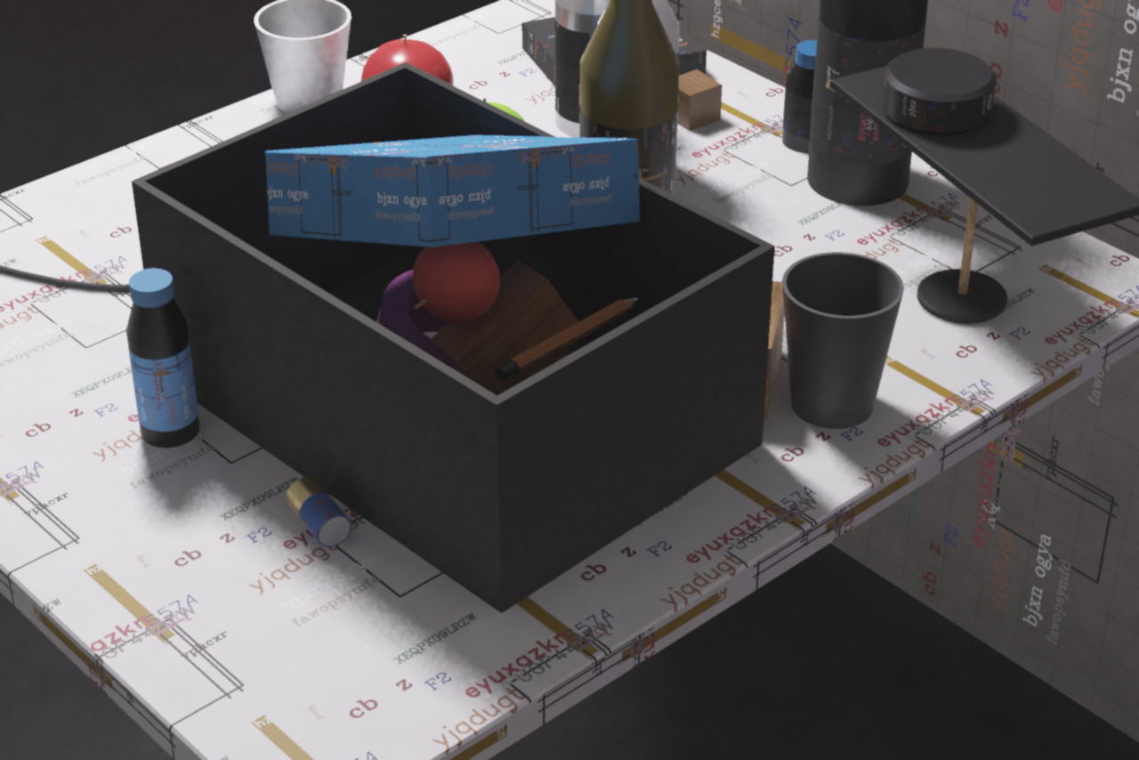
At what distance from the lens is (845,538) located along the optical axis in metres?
2.425

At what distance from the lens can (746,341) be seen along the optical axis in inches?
59.50

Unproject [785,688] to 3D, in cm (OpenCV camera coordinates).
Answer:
(22.3, 31.9, 225.9)

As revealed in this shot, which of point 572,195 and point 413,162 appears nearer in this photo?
point 413,162

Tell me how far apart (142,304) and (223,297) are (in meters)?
0.056

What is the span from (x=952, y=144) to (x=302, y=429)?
1.752 ft

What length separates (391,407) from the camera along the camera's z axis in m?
1.429

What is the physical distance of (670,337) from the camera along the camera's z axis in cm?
144.3

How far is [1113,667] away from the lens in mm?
2180

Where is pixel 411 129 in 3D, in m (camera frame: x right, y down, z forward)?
(-0.125, -0.198, 1.727)

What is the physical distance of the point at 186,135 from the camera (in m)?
1.956

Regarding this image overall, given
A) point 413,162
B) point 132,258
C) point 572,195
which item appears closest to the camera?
point 413,162

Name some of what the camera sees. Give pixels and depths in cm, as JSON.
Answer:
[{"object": "box", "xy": [452, 189], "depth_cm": 141.5}, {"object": "block", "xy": [507, 330], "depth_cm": 148.9}]

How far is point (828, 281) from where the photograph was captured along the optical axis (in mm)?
1607

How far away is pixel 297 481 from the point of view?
4.951ft

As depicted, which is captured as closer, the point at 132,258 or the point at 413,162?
the point at 413,162

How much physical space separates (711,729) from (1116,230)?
2.131 ft

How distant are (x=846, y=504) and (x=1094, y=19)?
23.10 inches
